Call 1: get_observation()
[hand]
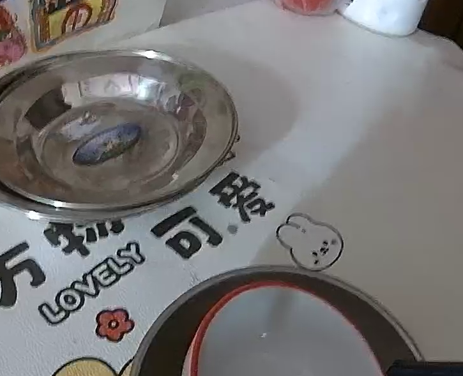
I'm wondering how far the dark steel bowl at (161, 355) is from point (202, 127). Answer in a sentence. Taking depth into account, point (202, 127) and the dark steel bowl at (161, 355) are 17.3 centimetres apart.
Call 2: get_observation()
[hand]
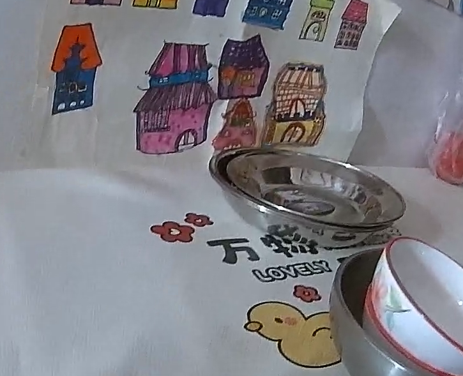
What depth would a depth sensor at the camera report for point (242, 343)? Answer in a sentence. From the look of it, point (242, 343) is 24.7 centimetres from the camera.
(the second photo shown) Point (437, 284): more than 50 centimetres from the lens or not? no
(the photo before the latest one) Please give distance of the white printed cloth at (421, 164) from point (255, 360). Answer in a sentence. The straight-line distance between the white printed cloth at (421, 164) and point (255, 360) is 26.2 centimetres.
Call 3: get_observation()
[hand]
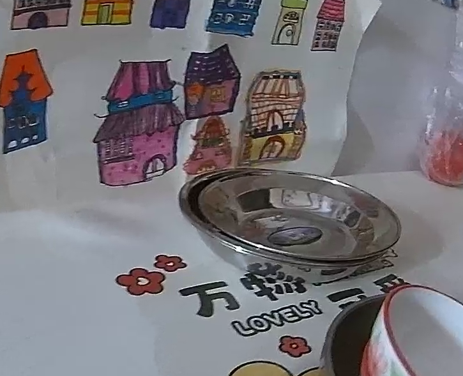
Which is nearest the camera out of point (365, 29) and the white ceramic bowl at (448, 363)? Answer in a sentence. Between point (365, 29) and the white ceramic bowl at (448, 363), the one closer to the camera is the white ceramic bowl at (448, 363).
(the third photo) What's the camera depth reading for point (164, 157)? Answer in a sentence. Point (164, 157) sits 42.8 centimetres from the camera.
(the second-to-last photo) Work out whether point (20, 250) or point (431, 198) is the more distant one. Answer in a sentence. Between point (20, 250) and point (431, 198), the object deeper in the scene is point (431, 198).
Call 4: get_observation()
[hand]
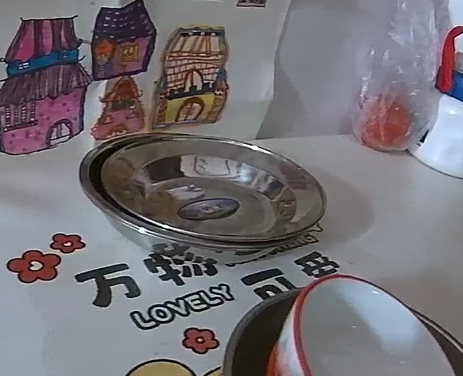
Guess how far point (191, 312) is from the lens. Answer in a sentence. The z-distance from the camera to point (191, 312) is 25.3 centimetres.
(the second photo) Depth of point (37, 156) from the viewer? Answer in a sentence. From where the picture was taken, point (37, 156) is about 39.9 centimetres away.
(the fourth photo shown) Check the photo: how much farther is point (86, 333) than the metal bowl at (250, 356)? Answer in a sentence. Depth-wise, point (86, 333) exceeds the metal bowl at (250, 356) by 5.6 centimetres.
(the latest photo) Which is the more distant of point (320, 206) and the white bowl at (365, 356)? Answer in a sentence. Comparing how far point (320, 206) and the white bowl at (365, 356) are from the camera, the farther is point (320, 206).
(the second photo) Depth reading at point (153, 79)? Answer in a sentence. The camera depth at point (153, 79) is 42.5 centimetres.
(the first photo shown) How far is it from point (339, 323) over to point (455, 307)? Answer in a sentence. The distance separating point (339, 323) and point (455, 307) is roughly 14.4 centimetres.
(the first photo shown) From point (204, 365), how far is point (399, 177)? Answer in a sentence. The distance from point (204, 365) to point (399, 177) is 25.1 centimetres.
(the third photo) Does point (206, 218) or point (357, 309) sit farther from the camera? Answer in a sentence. Between point (206, 218) and point (357, 309), the one lying at greater depth is point (206, 218).
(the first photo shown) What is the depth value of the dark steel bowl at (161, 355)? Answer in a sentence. From where the picture was taken, the dark steel bowl at (161, 355) is about 15.3 centimetres away.
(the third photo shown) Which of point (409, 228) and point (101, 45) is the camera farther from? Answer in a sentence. Given point (409, 228) and point (101, 45), the farther one from the lens is point (409, 228).
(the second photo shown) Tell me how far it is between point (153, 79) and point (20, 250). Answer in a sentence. Going straight from point (153, 79) to point (20, 250) covers 20.8 centimetres.
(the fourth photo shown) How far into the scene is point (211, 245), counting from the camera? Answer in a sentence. Measured from the camera, point (211, 245) is 26.7 centimetres away.
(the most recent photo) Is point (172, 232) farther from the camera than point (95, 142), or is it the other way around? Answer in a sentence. Between point (172, 232) and point (95, 142), the more distant from the lens is point (95, 142).
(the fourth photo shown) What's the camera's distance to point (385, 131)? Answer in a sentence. Relative to the camera, point (385, 131) sits at a depth of 55.3 centimetres.
